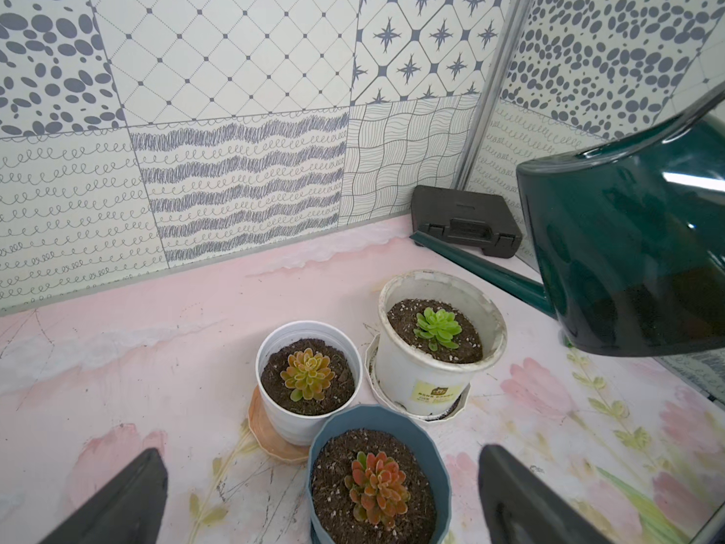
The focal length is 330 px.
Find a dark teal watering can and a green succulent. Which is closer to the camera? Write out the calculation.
Dark teal watering can: at (662, 217), depth ~ 22.0 cm
Green succulent: at (437, 328), depth ~ 44.7 cm
Compare the depths: 22.0 < 44.7
Closer: dark teal watering can
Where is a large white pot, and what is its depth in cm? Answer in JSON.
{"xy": [424, 382], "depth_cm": 42.4}
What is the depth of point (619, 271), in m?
0.241
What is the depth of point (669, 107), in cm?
54.9
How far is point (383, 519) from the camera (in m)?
0.314
